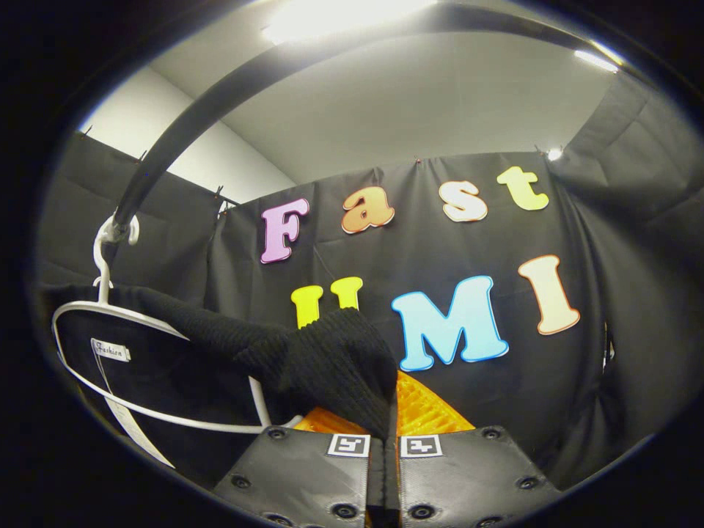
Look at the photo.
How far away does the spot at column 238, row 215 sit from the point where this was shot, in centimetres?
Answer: Approximately 111.4 centimetres.
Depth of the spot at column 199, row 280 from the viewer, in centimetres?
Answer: I'd estimate 92.7 centimetres.
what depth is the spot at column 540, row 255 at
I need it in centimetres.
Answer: I'd estimate 62.2 centimetres.
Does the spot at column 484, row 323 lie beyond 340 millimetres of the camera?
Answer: yes
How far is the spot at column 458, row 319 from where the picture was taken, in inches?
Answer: It's 25.8 inches away.
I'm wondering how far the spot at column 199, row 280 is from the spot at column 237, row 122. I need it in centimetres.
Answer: About 203.4 centimetres apart.
